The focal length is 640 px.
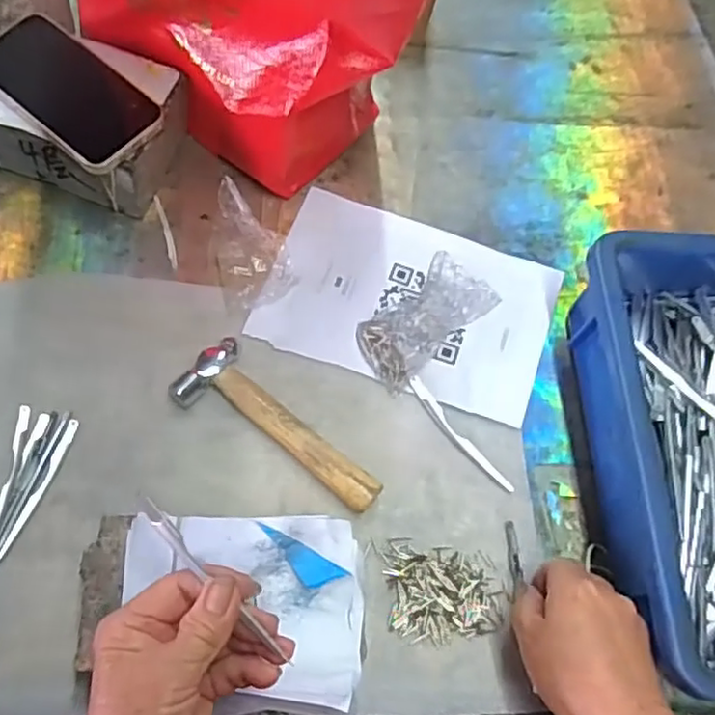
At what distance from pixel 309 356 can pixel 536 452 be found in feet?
0.564

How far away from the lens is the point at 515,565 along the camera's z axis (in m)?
0.433

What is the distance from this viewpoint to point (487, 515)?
1.467 feet

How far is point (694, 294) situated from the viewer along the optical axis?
0.519 meters

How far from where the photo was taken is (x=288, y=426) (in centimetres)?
43.1

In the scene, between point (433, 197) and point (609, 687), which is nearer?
point (609, 687)

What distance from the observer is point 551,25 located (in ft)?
2.196

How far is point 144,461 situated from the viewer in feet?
1.379

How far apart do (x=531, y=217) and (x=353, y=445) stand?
0.248m

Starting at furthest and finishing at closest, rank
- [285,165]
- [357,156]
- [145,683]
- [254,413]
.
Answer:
[357,156]
[285,165]
[254,413]
[145,683]

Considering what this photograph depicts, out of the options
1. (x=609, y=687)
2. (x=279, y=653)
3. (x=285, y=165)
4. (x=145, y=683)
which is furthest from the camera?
(x=285, y=165)

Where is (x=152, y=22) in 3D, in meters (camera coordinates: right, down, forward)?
(-0.148, -0.236, 0.463)

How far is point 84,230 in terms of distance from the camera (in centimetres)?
48.3

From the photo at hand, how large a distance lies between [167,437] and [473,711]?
25.7 cm

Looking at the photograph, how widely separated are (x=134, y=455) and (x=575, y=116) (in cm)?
47.7

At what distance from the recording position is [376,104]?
588mm

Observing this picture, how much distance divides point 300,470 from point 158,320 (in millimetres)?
151

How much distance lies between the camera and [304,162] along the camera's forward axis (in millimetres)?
521

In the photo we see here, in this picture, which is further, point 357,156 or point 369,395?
point 357,156

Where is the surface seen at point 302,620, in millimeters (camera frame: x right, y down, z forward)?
(-32, 150, 353)

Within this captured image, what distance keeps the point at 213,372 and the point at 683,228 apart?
402 mm

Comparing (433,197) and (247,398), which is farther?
(433,197)

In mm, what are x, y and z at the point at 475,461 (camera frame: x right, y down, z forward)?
(77, 75, 463)
